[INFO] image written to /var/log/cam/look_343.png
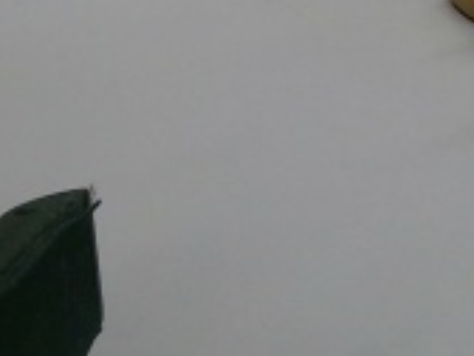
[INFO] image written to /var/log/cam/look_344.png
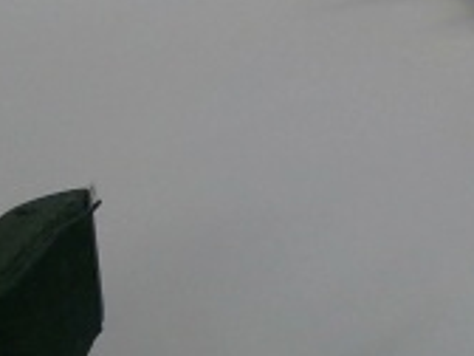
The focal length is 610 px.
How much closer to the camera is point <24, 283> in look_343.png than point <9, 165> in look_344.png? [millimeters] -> 173
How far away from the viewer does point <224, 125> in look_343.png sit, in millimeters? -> 281
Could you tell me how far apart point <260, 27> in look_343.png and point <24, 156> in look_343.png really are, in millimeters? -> 161
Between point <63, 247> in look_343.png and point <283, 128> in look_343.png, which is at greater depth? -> point <283, 128> in look_343.png
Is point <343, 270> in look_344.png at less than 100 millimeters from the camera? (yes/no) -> no
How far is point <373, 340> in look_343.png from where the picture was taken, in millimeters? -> 196
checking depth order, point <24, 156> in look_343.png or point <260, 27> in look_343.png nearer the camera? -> point <24, 156> in look_343.png
